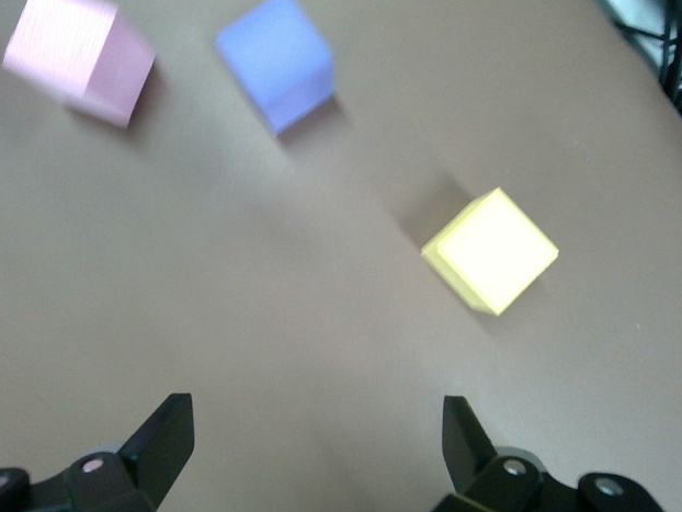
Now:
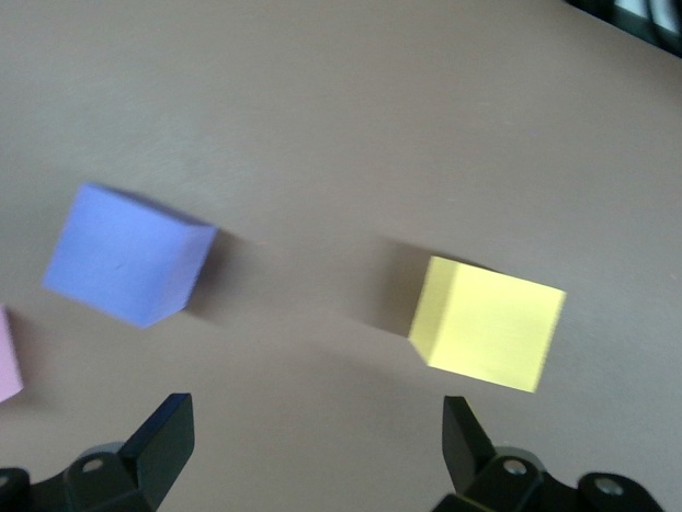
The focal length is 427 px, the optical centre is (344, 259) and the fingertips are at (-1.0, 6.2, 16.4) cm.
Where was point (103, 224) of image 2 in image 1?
[278, 18]
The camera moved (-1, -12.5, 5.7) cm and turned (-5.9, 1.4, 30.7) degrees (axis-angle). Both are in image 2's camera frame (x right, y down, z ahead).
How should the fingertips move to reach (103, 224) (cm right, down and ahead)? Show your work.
Same point in image 1: (278, 18)
Lens distortion: small
Without the rotation = (278, 18) rotated by (5.9, -1.4, -30.7) degrees = (130, 33)
Disparity in y = 33 - 224 = -191 px
Pixels from centre = 33 - 259 = -226 px
Depth = (focal length · move down - pixels from centre · move ahead) / disparity = (427 · (-12.5) - (-226) · 5.7) / (-191) = (-5337.5 - (-1288.2)) / (-191) = -4049.3 / (-191) = 21.2 cm
Right of the camera = (x - centre x) · depth / focal length = (103 - 344) · 21.2 / 427 = -12.0 cm
Down from the camera = (y - centre y) · depth / focal length = (224 - 259) · 21.2 / 427 = -1.7 cm
From the fingertips = (right, down, depth) - fingertips = (-12.0, -1.7, 21.2) - (-1.0, 6.2, 16.4) = (-11.0, -7.9, 4.8) cm
Would the fingertips close on that exact spot? no
